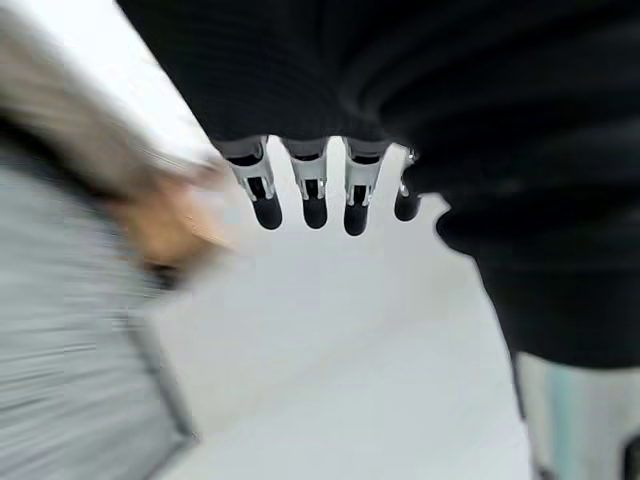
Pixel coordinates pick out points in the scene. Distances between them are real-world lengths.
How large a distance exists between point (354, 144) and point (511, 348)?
93 millimetres

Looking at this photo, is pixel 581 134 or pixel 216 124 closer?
pixel 581 134

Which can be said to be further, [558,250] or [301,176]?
[301,176]

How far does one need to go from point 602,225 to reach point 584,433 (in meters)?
0.072

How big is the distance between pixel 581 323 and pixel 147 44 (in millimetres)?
129

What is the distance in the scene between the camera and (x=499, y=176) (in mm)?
61

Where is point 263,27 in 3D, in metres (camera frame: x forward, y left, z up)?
(0.062, 0.013, 0.046)

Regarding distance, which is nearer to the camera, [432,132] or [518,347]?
[432,132]

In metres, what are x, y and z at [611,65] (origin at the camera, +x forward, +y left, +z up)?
(0.046, -0.043, 0.028)

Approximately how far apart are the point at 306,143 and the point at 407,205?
0.092 metres

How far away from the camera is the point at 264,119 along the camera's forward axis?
0.286 ft

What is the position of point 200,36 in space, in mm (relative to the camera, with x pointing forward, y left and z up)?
(66, 28, 47)

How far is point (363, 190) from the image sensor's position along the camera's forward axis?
0.521 ft

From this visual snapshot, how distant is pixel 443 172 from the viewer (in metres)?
0.069

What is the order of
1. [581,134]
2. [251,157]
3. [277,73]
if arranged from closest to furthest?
[581,134] < [277,73] < [251,157]

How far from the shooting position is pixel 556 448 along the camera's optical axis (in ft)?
0.320

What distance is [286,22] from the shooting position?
0.061m

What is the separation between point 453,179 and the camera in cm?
6.8

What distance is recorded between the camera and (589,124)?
5.1 cm

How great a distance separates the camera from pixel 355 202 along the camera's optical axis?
168 millimetres

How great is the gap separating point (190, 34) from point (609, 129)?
83 millimetres

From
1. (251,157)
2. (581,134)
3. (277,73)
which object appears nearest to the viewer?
(581,134)
